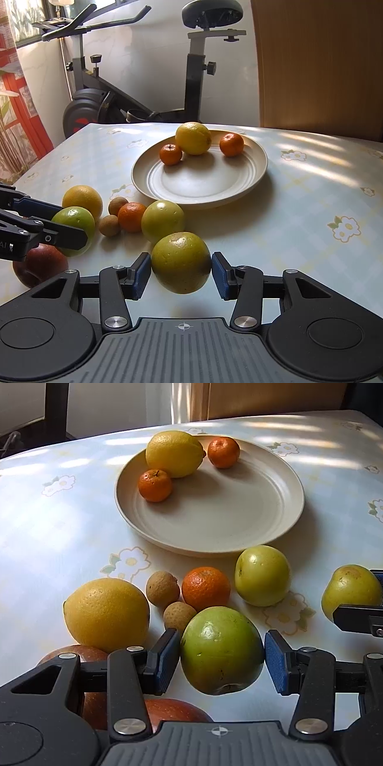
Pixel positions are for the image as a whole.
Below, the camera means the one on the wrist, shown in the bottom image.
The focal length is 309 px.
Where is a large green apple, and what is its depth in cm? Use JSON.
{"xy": [221, 651], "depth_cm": 13.6}
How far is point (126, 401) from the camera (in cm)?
94.1
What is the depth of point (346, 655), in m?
0.230
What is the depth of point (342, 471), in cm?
39.4
